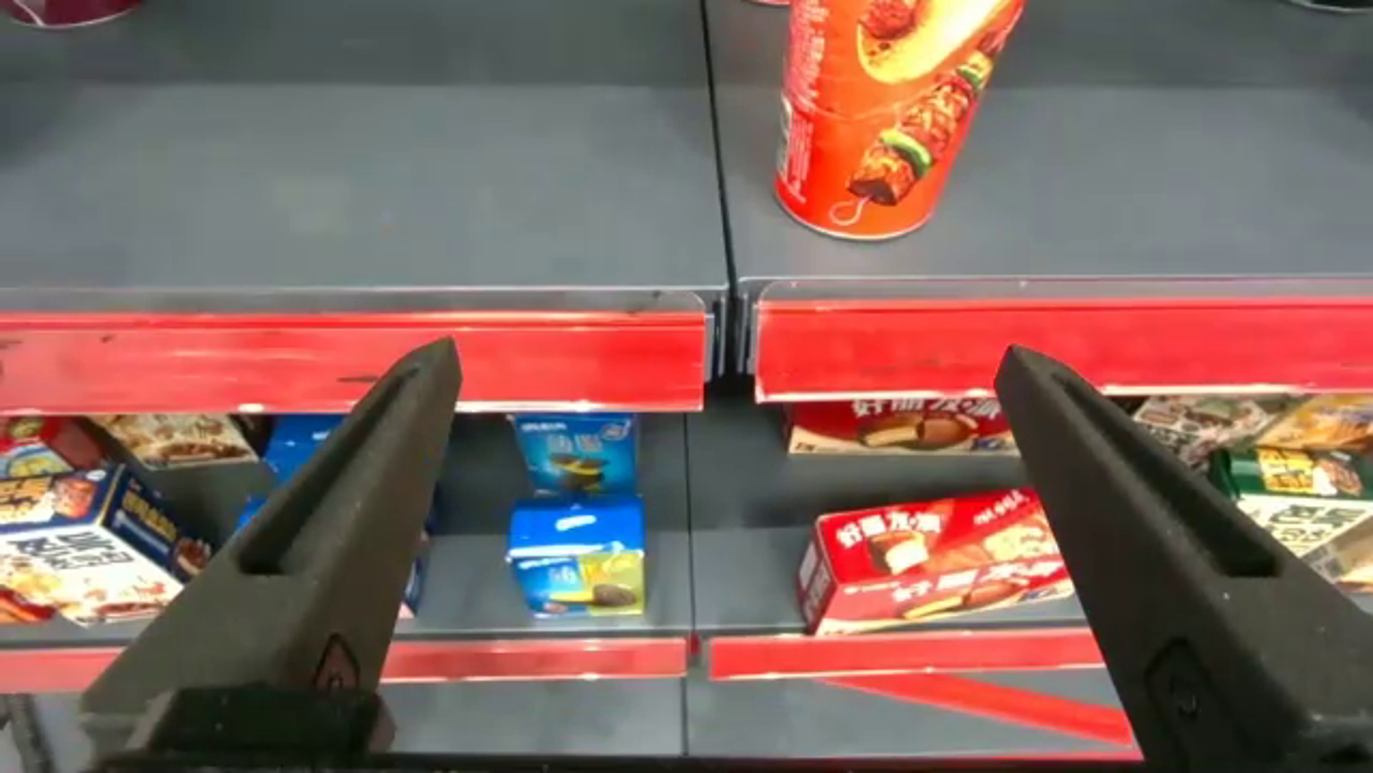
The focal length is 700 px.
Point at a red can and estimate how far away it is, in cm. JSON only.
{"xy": [889, 56], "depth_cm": 22.5}
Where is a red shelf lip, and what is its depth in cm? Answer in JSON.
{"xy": [58, 668], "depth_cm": 56.9}
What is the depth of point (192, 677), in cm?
6.4
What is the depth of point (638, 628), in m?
0.575
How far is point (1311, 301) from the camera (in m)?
0.265
